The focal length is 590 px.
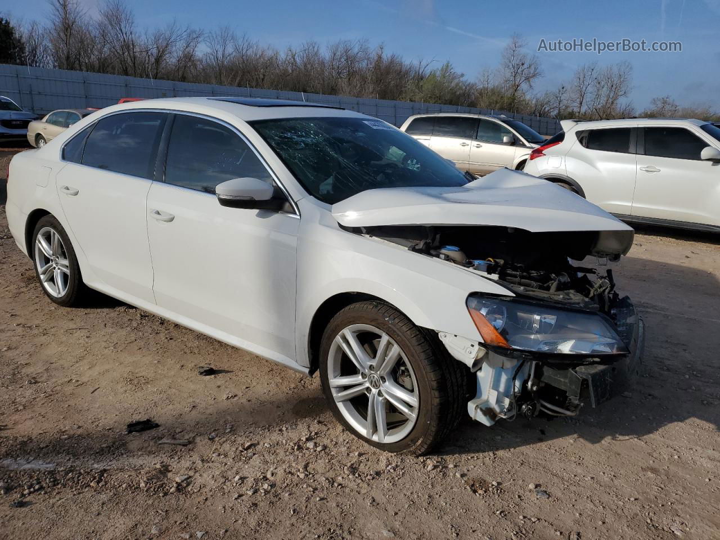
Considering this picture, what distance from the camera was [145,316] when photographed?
188 inches

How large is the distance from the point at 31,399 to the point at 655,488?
3353 mm

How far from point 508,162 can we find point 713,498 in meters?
10.6

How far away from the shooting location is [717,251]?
7.70 meters

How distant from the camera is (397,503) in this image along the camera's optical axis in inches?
101

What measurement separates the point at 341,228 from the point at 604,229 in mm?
1263

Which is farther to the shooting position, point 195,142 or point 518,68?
point 518,68

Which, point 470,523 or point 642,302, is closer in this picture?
point 470,523

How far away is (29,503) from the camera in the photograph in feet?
8.25

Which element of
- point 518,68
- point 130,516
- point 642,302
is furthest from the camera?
point 518,68

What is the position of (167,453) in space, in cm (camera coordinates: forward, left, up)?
(292, 95, -91)

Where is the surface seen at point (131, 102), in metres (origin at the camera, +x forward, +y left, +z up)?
(4.41, 1.70, 1.25)

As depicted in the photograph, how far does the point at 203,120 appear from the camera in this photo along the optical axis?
376 centimetres

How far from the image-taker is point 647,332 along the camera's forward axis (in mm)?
4617

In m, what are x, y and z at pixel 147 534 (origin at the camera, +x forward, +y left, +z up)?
(2.35, 0.84, -1.05)

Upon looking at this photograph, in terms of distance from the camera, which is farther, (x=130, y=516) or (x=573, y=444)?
(x=573, y=444)

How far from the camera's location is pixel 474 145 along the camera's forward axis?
13016mm

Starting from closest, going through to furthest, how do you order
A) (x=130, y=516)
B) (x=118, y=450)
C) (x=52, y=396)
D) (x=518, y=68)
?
(x=130, y=516) < (x=118, y=450) < (x=52, y=396) < (x=518, y=68)

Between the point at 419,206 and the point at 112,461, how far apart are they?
1.92 metres

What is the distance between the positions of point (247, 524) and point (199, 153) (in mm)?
2248

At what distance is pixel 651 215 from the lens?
8.21m

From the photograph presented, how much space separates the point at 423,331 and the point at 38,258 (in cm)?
374

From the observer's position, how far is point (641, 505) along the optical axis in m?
2.59
